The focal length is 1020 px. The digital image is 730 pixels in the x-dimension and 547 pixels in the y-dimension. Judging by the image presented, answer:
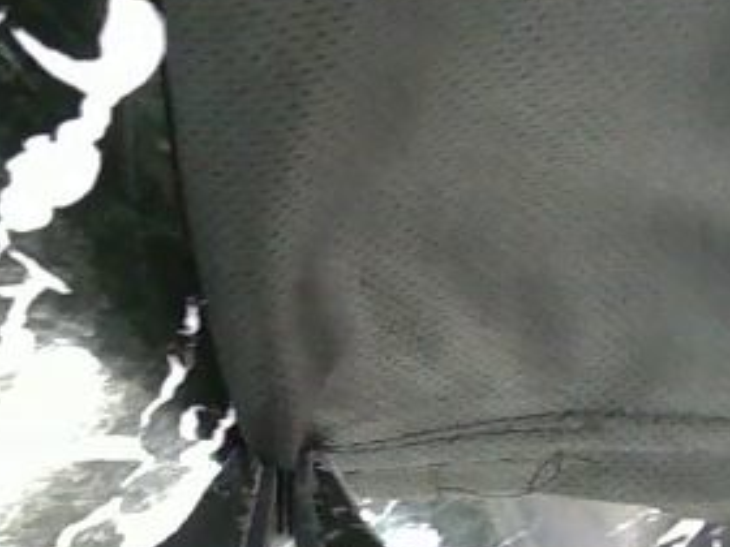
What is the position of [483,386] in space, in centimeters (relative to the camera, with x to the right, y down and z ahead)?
(1.7, 1.7, 15.0)

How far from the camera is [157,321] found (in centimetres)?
12.3

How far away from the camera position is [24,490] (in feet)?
0.445

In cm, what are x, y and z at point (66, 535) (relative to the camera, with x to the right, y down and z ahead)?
(-4.4, 3.9, 14.5)

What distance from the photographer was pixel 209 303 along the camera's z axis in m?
0.122

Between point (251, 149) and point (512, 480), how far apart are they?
8.7cm

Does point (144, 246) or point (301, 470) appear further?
point (301, 470)

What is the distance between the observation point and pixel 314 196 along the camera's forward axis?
11.5 cm

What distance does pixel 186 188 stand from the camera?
0.361ft

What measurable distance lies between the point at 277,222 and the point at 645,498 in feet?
0.354

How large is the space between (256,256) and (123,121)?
2.4cm

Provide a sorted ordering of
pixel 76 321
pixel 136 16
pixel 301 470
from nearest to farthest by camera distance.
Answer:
pixel 136 16 → pixel 76 321 → pixel 301 470

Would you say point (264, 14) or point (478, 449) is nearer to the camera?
point (264, 14)

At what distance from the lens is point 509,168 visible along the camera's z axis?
0.126 m

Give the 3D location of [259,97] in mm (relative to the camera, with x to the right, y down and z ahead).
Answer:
(-11, -18, 105)

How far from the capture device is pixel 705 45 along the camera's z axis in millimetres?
123

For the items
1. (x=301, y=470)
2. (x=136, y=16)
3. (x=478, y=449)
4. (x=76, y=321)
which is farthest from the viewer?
(x=478, y=449)

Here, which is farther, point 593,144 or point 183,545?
point 593,144

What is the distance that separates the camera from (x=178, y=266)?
0.118 meters

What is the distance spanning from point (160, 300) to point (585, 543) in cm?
11.7

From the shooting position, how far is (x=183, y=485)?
146 mm

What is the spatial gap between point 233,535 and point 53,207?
0.132ft

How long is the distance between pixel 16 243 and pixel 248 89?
0.030m
